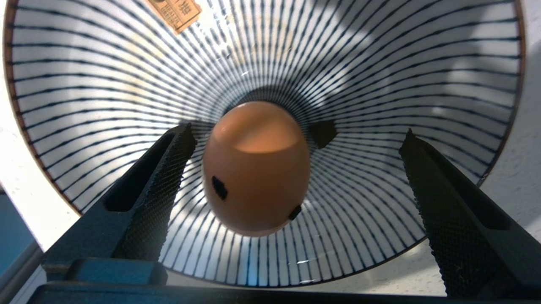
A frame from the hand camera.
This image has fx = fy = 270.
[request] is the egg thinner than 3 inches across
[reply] Yes
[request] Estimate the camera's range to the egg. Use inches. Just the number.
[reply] 4
